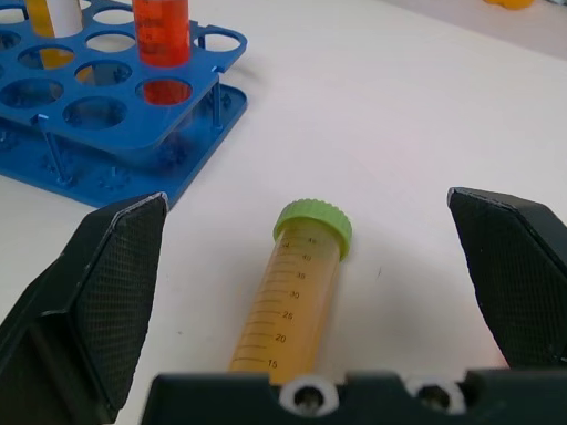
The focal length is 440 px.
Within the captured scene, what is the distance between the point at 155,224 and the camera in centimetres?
9.7

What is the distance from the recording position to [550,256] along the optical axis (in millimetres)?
69

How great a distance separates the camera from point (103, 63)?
0.228 metres

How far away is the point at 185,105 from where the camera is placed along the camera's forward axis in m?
0.206

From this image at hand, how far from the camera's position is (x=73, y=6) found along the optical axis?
234 millimetres

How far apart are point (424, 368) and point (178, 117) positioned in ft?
0.494

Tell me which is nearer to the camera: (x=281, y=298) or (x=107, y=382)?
(x=107, y=382)

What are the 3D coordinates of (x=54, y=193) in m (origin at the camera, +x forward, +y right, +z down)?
(0.220, -0.117, -0.010)

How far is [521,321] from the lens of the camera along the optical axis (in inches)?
3.00

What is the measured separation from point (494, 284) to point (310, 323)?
0.292 feet

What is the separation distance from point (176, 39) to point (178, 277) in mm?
121

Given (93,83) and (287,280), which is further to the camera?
(93,83)

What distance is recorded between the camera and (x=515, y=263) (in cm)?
7.7

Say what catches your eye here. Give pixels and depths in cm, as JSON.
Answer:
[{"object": "yellow tube", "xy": [294, 289], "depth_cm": 17.0}]

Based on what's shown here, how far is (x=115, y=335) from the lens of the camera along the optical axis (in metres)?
0.072

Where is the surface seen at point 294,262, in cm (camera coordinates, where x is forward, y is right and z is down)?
(17.8, 0.4, 2.0)

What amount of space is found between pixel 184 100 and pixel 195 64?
0.024 metres
